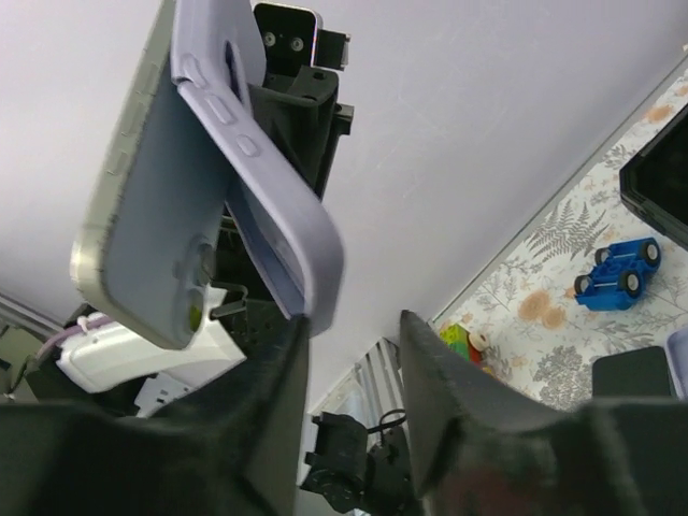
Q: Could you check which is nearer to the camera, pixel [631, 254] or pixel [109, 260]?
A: Of the two, pixel [631, 254] and pixel [109, 260], the one nearest the camera is pixel [109, 260].
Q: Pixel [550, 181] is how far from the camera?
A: Pixel [550, 181] appears at a camera distance of 74.8 centimetres.
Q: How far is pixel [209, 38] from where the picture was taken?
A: In camera coordinates, pixel [209, 38] has a depth of 14.2 centimetres.
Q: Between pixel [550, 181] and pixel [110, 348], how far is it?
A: The distance of pixel [110, 348] from pixel [550, 181] is about 67.2 centimetres.
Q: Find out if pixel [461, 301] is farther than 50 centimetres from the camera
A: Yes.
